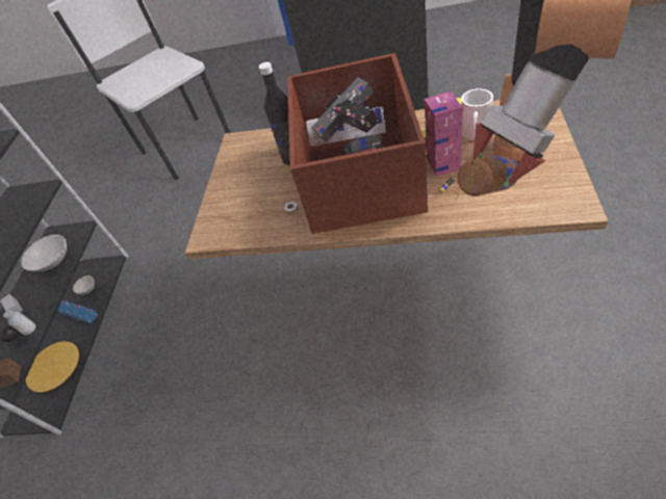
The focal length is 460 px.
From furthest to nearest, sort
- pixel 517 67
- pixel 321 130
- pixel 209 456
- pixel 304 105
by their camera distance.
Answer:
pixel 209 456 → pixel 304 105 → pixel 321 130 → pixel 517 67

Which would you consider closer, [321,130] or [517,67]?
[517,67]

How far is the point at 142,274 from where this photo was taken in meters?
2.093

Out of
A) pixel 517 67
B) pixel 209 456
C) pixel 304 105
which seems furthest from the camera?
pixel 209 456

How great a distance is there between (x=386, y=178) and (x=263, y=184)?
1.424 ft

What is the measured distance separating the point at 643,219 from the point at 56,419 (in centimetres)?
232.4

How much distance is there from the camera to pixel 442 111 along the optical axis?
3.600 feet

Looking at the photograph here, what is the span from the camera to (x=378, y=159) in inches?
40.39

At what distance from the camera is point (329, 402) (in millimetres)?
1555

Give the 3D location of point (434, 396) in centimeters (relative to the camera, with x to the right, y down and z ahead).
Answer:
(32.9, 47.7, 150.3)

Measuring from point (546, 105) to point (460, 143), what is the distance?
0.507 meters

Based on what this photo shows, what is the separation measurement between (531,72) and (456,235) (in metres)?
0.501

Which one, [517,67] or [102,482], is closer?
[517,67]

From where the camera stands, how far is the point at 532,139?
27.30 inches

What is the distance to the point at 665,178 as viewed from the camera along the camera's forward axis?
1893 millimetres

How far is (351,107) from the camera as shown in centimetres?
118.9

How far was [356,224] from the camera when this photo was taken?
1.178 metres

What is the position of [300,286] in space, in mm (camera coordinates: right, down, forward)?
(-133, 150, 1887)

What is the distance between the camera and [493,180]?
0.723 meters

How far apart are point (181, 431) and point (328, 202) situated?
1013 millimetres

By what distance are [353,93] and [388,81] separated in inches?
5.69

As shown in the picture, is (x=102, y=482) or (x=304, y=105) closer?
(x=304, y=105)

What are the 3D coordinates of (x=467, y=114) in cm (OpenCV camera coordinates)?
(36.5, -36.5, 125.6)
